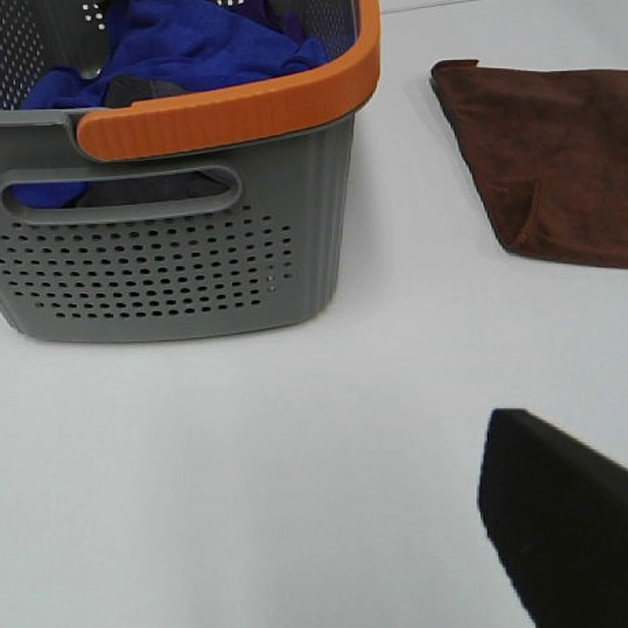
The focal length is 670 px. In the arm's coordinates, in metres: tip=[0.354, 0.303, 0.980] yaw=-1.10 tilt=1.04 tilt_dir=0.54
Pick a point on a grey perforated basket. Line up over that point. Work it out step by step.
Grey perforated basket: at (242, 260)
Where the gripper would land: below the picture
Error right in the picture ~ -0.005 m
Error up in the picture ~ 0.200 m
Picture right, in the arm's axes = (cos(yaw), sin(yaw)) = (cos(-1.10), sin(-1.10)) = (0.454, -0.891)
Picture up, in the arm's axes = (-sin(yaw), cos(yaw)) = (0.891, 0.454)
Move = error right * picture right + error up * picture up = -0.005 * (0.454, -0.891) + 0.200 * (0.891, 0.454) = (0.176, 0.095) m
New position = tip + move = (0.354, 0.303) + (0.176, 0.095) = (0.530, 0.398) m
Length of the move = sqrt(0.176**2 + 0.095**2) = 0.200 m
Lined up before moving (within 0.02 m)? 0.200 >= 0.02, so no
